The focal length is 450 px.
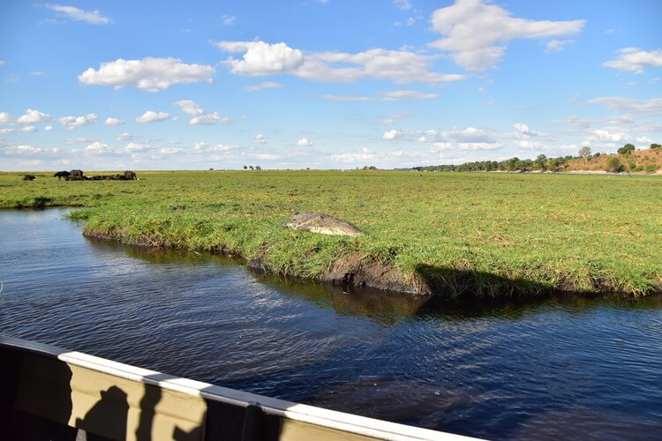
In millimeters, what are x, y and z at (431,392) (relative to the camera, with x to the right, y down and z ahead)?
(1466, 2512, 6590)

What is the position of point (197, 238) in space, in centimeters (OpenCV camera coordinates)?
(-508, 69, 1712)

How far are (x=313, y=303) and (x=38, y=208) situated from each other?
29221 mm

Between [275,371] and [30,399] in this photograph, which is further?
[275,371]

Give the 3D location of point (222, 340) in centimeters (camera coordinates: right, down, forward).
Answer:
(-202, 224, 843)

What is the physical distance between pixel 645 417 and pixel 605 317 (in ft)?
14.0

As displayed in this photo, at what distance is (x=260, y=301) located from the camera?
11.0 metres

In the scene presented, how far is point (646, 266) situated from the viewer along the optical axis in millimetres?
11914

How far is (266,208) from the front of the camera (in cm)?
2492

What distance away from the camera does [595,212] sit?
77.6ft

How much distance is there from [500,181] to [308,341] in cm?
6265

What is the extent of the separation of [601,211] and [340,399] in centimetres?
2304

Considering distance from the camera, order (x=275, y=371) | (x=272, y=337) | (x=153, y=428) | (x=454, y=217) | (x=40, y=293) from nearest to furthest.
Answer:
(x=153, y=428) < (x=275, y=371) < (x=272, y=337) < (x=40, y=293) < (x=454, y=217)

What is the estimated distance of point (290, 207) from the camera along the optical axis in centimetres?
2583

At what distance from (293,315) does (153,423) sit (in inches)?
231

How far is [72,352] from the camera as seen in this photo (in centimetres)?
479

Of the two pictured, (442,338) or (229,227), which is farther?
(229,227)

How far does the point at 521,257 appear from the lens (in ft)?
40.8

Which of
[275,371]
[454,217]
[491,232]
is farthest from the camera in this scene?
[454,217]

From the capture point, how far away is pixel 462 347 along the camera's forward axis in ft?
27.1

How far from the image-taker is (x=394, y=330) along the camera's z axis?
916 cm

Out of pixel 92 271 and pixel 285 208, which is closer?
pixel 92 271

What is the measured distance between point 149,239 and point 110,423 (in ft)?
47.2
